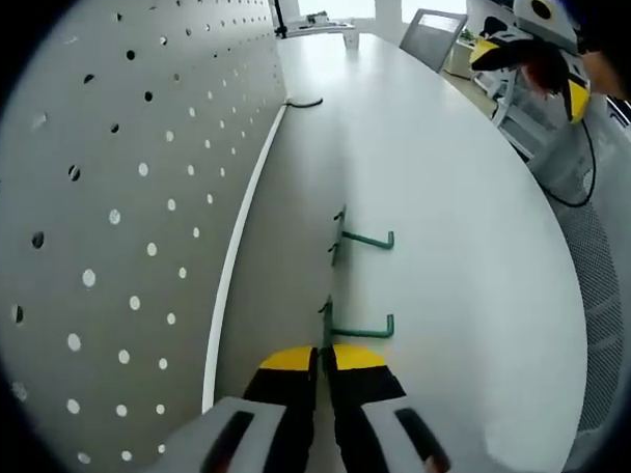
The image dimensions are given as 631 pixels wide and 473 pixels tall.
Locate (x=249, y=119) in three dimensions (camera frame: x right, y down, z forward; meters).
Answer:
(-0.062, -0.110, 0.180)

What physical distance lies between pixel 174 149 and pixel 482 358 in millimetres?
223

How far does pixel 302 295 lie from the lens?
0.460ft

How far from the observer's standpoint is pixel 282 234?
0.548 feet

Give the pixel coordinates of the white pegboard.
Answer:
(110, 199)

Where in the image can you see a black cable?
[303, 105]

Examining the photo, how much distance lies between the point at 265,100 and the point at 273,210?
0.463 ft

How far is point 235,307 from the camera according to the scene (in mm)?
140

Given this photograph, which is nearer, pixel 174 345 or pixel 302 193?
pixel 174 345

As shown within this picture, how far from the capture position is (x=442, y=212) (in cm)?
16.2

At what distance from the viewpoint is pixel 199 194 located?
118 mm

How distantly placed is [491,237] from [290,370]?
182 millimetres

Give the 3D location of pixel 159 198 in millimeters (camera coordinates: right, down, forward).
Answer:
(-74, -19, 84)

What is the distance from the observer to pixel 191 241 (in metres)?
0.11

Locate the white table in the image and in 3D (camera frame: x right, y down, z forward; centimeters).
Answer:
[453,250], at (10.4, 1.0, 14.3)

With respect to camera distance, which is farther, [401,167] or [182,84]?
[401,167]

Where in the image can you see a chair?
(433, 37)

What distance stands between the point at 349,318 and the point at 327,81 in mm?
422

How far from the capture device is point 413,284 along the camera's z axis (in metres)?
0.13

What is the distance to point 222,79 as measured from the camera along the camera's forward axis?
0.12 m

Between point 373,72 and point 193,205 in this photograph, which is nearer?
point 193,205
